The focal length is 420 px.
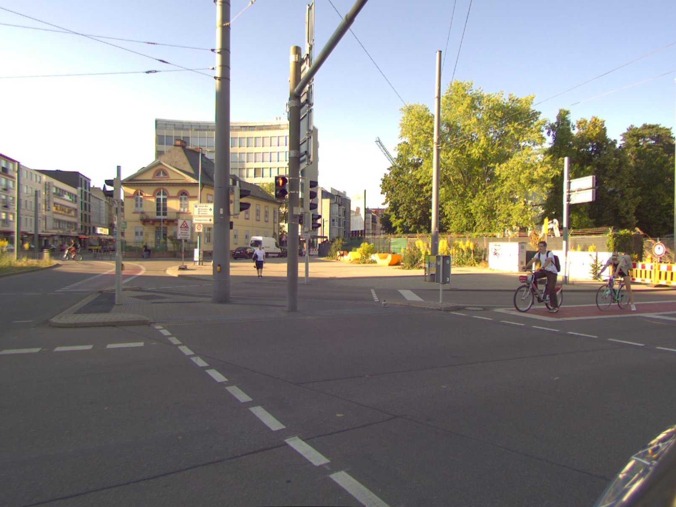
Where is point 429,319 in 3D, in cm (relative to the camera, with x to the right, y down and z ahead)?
(190, 132, 898)

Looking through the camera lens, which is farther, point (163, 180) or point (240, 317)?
point (163, 180)

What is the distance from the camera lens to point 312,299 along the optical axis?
12276 millimetres

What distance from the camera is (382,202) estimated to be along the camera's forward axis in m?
67.2

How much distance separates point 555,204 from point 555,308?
1945 inches

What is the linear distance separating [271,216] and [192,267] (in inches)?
1808

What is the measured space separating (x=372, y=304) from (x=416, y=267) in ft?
63.3

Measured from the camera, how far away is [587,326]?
8629mm

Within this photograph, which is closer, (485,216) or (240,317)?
(240,317)

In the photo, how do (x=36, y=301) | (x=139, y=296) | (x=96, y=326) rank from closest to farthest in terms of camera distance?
(x=96, y=326) → (x=36, y=301) → (x=139, y=296)

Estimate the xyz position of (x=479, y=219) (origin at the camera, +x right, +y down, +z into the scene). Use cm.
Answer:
(1827, -432, 5591)

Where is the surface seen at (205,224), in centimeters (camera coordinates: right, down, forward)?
(-1700, -352, 5245)

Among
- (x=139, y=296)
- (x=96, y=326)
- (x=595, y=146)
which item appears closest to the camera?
(x=96, y=326)

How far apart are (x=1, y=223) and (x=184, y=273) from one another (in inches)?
2593

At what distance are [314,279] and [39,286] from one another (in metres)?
11.4

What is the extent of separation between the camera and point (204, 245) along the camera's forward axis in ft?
172

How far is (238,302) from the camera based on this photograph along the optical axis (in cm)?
1109

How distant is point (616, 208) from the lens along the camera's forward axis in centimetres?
5626

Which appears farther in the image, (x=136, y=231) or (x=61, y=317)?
(x=136, y=231)

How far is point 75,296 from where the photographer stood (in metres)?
11.7

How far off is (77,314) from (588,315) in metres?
11.1

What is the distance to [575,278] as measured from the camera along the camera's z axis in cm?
2218

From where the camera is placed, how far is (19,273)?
19.1m
